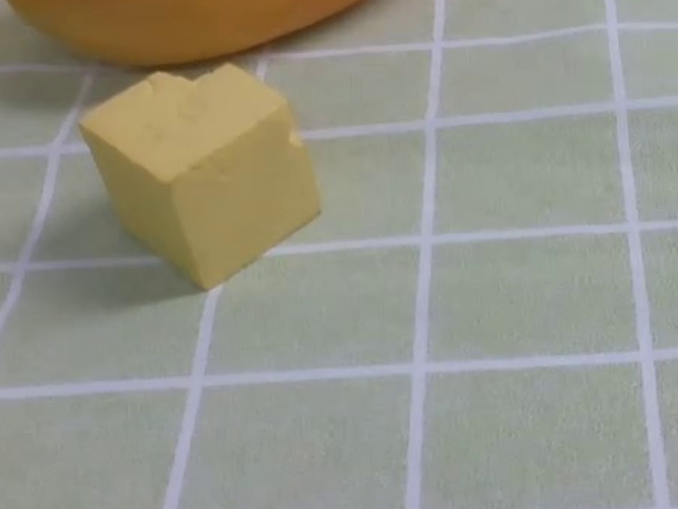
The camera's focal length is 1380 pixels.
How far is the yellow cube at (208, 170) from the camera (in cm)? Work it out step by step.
Physical size ≈ 4.9 cm
Opposite edges: (153, 74), (258, 256)
Apparent size = sqrt((258 - 153)^2 + (256 - 74)^2) = 210 px
Distance = focal length * physical size / apparent size = 1380 * 4.9 / 210 = 32.2 cm
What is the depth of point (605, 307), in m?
0.305
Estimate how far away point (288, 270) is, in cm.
32.4
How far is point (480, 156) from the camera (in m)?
0.347
